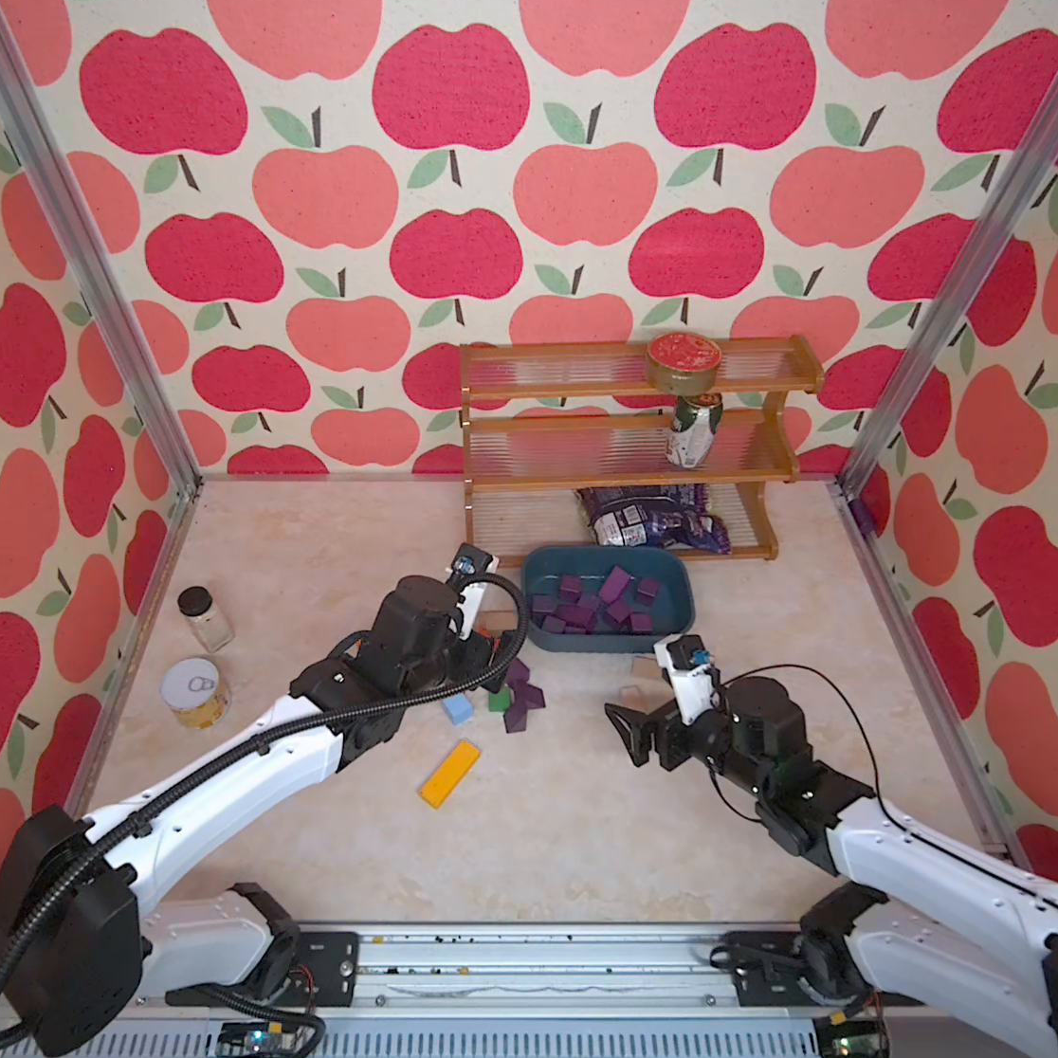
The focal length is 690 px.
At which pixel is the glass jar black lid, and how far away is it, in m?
(197, 603), 0.944 m
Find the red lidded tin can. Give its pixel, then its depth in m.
(687, 363), 0.905 m
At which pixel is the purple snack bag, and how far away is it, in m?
(617, 516), 1.086 m
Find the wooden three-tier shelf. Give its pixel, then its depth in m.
(567, 446), 1.211 m
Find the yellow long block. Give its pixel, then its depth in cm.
(459, 762), 90.3 cm
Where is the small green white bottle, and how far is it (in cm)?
(695, 422), 96.0 cm
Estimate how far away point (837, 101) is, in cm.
83.0
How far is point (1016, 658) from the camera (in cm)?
88.2
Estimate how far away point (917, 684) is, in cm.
99.9
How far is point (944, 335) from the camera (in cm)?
101.0
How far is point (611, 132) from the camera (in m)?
0.86
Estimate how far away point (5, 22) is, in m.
0.75
